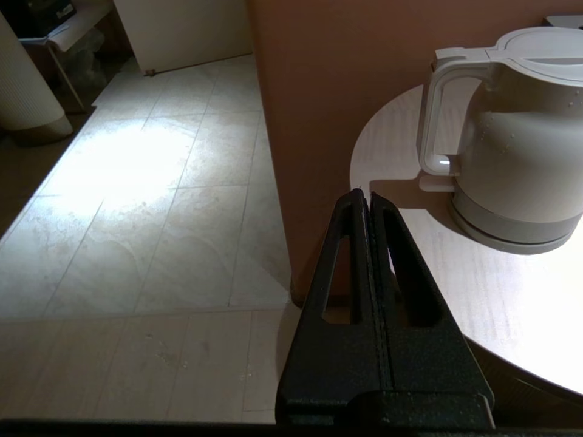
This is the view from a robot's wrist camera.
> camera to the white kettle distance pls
312 mm
